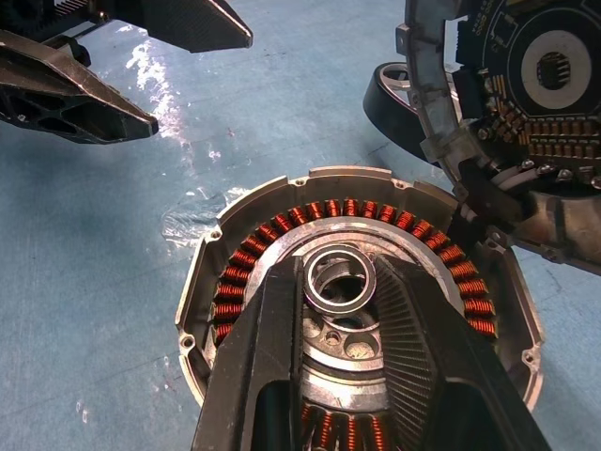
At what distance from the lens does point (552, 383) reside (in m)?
0.116

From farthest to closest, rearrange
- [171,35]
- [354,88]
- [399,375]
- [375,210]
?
[354,88] → [171,35] → [375,210] → [399,375]

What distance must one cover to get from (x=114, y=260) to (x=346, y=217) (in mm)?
93

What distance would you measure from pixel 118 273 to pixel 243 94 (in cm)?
12.8

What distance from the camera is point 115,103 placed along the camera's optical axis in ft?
0.358

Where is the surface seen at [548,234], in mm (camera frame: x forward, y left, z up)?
(92, -63, -2)

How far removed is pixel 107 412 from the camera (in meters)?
0.112

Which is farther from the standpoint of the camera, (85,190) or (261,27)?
(261,27)

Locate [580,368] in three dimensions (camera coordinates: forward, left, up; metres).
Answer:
(0.118, -0.092, -0.046)

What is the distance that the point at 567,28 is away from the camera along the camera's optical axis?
7.2 centimetres

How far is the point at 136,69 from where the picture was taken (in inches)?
9.40

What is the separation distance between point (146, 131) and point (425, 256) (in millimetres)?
94

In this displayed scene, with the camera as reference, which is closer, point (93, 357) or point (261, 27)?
point (93, 357)

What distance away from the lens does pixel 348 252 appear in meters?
0.102

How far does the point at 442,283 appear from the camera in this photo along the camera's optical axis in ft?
0.351

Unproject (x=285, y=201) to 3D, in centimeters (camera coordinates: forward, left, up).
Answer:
(12.9, 0.4, 0.9)

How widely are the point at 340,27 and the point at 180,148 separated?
170 mm

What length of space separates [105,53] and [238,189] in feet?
0.552

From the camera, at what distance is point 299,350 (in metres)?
0.067

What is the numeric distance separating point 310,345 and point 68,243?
116mm

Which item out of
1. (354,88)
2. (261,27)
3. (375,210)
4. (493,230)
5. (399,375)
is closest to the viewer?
(399,375)

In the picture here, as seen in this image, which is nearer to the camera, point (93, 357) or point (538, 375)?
point (538, 375)

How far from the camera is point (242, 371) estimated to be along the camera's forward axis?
0.205 feet
